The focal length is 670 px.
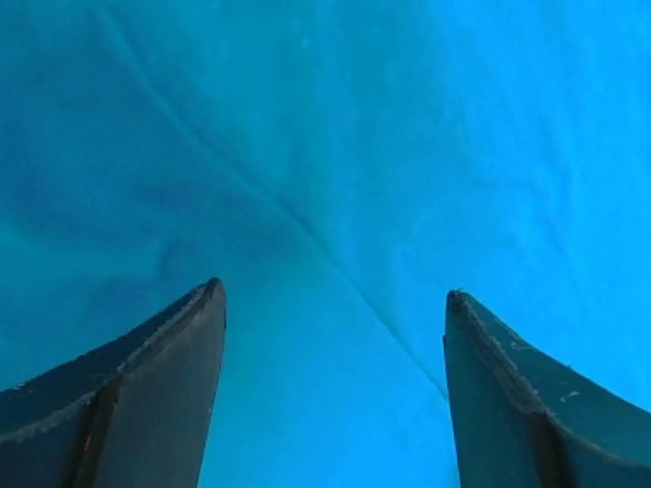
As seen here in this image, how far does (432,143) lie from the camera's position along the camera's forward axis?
0.748 ft

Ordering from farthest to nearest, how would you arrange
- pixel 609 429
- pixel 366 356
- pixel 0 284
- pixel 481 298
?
pixel 481 298 → pixel 366 356 → pixel 0 284 → pixel 609 429

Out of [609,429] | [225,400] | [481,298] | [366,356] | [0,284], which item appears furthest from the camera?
[481,298]

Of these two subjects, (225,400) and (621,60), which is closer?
(225,400)

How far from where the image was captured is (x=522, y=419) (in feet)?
0.26

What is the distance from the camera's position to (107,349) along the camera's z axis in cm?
10.6

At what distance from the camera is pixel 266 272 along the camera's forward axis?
213mm

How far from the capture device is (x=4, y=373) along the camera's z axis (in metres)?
0.18

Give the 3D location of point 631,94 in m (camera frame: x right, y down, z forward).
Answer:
(0.132, -0.064, 0.277)

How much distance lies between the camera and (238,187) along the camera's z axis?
195 mm

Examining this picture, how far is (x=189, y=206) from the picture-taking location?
0.19m

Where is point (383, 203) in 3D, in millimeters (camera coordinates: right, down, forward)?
(20, -14, 228)

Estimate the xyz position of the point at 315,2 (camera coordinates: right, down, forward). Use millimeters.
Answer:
(-3, -67, 183)

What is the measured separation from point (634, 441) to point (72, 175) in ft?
0.47

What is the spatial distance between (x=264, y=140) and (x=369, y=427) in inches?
5.43

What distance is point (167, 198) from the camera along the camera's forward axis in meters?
0.18

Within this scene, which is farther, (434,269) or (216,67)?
(434,269)

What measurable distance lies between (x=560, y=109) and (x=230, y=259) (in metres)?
0.14

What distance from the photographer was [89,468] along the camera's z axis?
3.11 inches

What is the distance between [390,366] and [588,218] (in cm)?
11.7

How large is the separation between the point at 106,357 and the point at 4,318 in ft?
0.29

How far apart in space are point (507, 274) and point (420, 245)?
0.06m
